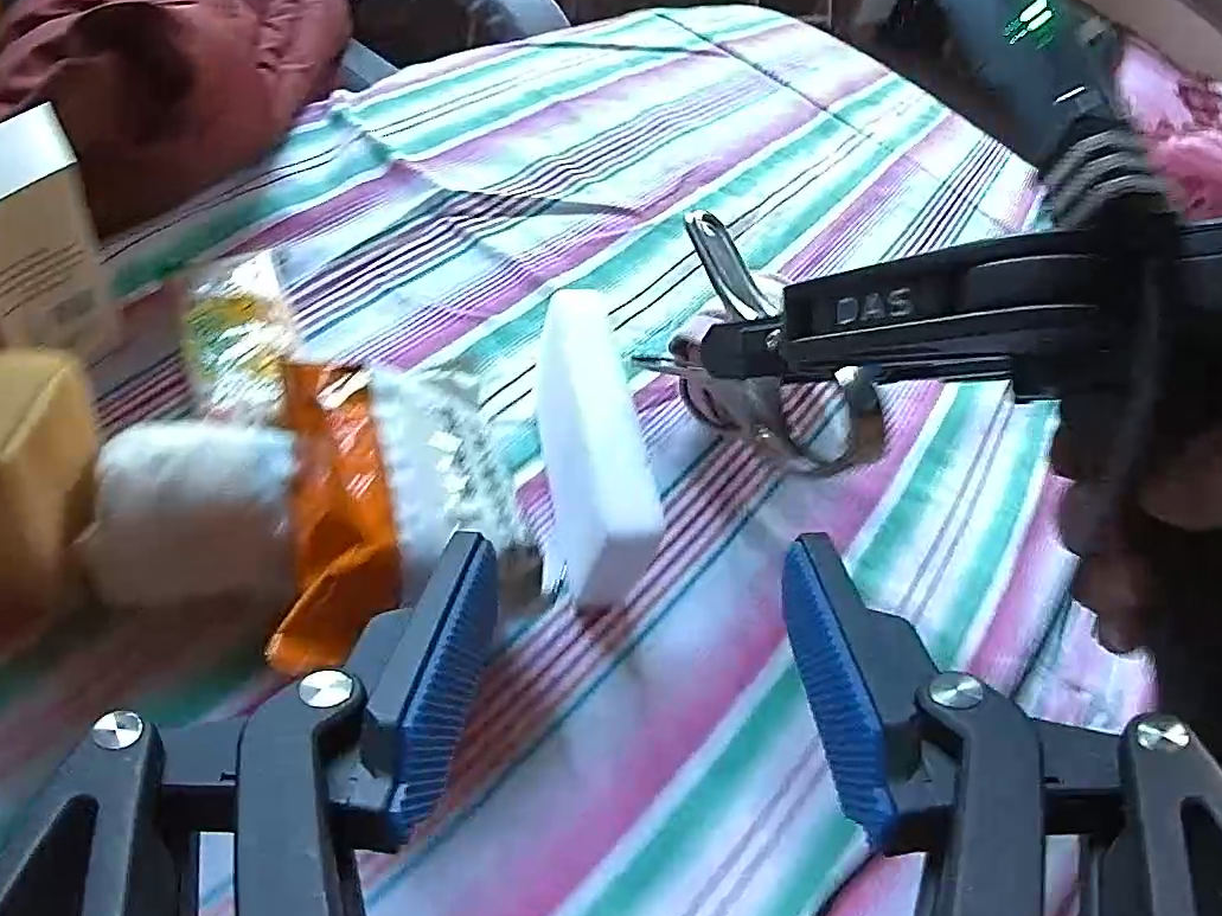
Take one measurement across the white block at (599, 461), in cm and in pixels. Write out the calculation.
Real size ≈ 10.7 cm
Endpoints: (590, 291), (608, 606)
Apparent size = √((608 - 590)² + (606 - 291)²) = 316 px
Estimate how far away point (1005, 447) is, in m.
0.338
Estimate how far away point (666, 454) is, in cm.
29.1
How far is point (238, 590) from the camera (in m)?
0.194
